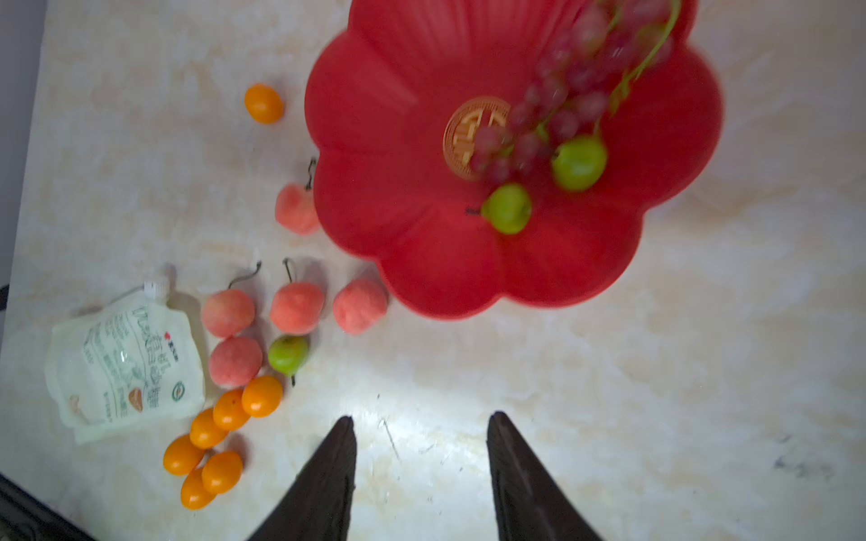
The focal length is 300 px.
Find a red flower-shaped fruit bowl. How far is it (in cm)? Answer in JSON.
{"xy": [398, 93], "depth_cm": 25.1}
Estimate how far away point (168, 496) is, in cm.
32.5
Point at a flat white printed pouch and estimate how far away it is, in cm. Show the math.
Location: (126, 370)
Endpoints: (104, 308), (139, 425)
Apparent size = √((139 - 104)² + (425 - 308)²) = 122 px
Actual size ≈ 13.0 cm
Depth = focal length × actual size / apparent size = 300 × 13.0 / 122 = 32.0 cm
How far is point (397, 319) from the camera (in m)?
0.256
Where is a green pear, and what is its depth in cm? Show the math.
Location: (287, 353)
Endpoints: (272, 343), (305, 361)
Apparent size = √((305 - 272)² + (361 - 343)²) = 38 px
Actual size ≈ 3.1 cm
Depth = focal length × actual size / apparent size = 300 × 3.1 / 38 = 24.5 cm
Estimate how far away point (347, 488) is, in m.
0.085
